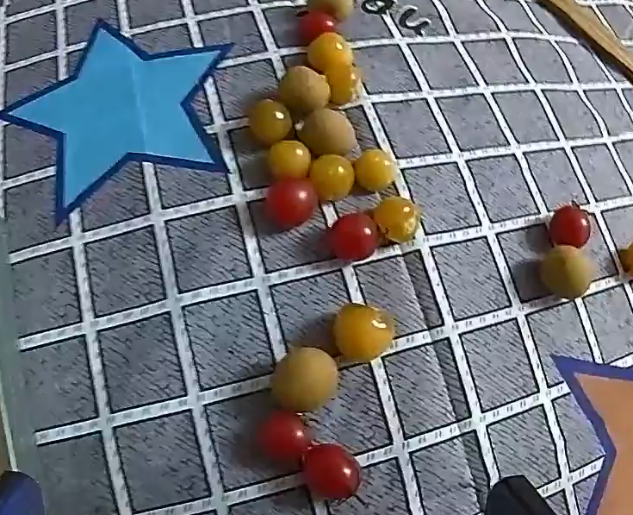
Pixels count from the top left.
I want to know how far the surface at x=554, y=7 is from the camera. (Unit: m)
Close to 0.340m.
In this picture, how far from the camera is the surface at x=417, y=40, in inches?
About 12.1in.
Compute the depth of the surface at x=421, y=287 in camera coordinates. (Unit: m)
I'd estimate 0.239m.
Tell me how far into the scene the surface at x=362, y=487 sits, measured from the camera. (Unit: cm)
Roughly 19.9cm.
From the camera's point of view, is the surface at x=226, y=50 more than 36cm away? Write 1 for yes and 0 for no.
0
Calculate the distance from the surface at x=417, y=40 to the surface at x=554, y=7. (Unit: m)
Around 0.133m.
